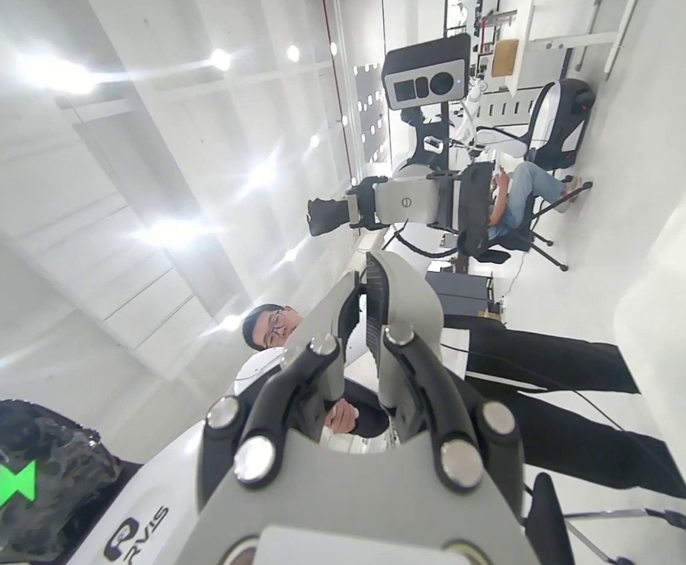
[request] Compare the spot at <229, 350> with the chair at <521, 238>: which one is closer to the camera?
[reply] The chair at <521, 238>.
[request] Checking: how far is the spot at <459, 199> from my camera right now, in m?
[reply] Roughly 0.21 m.
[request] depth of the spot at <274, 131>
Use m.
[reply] Roughly 4.10 m.
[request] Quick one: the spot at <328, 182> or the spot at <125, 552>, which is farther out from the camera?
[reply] The spot at <328, 182>.
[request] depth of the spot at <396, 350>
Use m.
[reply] Roughly 0.08 m.
